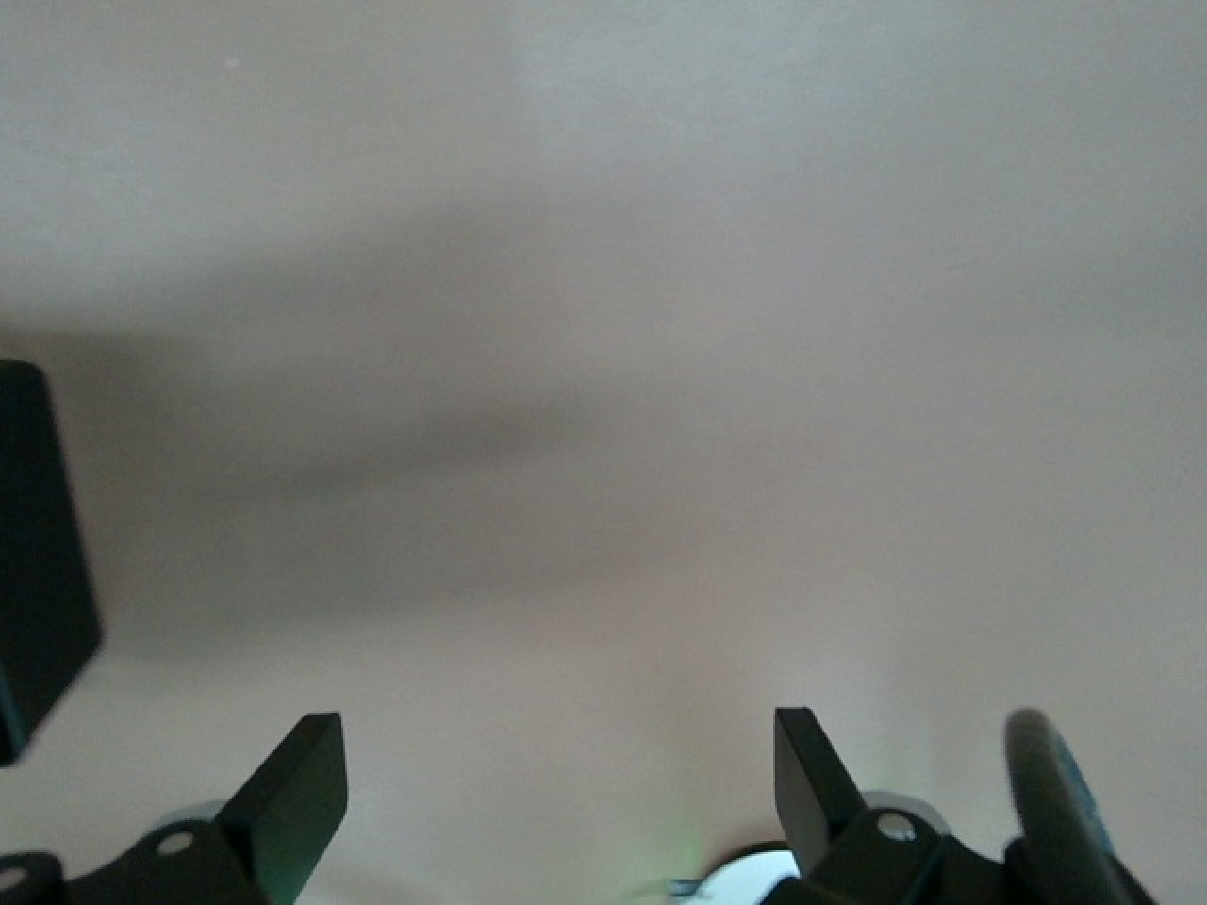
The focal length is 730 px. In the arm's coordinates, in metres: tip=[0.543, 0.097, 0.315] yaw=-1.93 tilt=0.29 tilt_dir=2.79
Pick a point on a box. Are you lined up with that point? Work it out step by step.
Box: pixel (38, 547)
Spot straight below the gripper: (583, 346)
Offset right in the picture ≈ -0.341 m
Offset up in the picture ≈ -0.108 m
Picture right, in the arm's axes = (cos(yaw), sin(yaw)) = (cos(-1.93), sin(-1.93)) = (-0.352, -0.936)
Picture up, in the arm's axes = (-sin(yaw), cos(yaw)) = (0.936, -0.352)
Move = offset right × picture right + offset up × picture up = -0.341 × (-0.352, -0.936) + (-0.108) × (0.936, -0.352) = (0.019, 0.357) m
New position = tip + move = (0.543, 0.097) + (0.019, 0.357) = (0.562, 0.454) m
Distance to move = √(0.019² + 0.357²) = 0.358 m
Lined up (within 0.02 m)? 0.358 ≥ 0.02, so no
